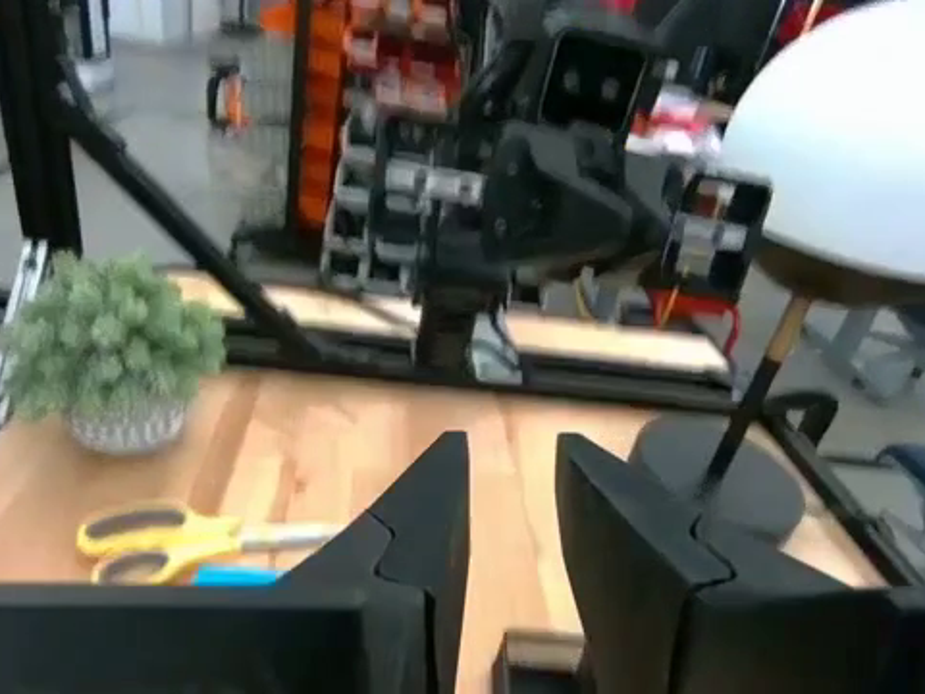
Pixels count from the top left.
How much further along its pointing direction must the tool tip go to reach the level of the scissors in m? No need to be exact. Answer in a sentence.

Moving straight along its axis, the tool tip reaches the level of the scissors after 0.25 m.

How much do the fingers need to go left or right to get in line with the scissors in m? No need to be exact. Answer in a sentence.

In the left-right direction, the scissors is displaced from the claw by 0.21 m left.

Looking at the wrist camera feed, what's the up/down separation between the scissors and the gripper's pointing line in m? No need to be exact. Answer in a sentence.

In the wrist camera image, the vertical offset of the scissors from the gripper's pointing line is 0.21 m down.

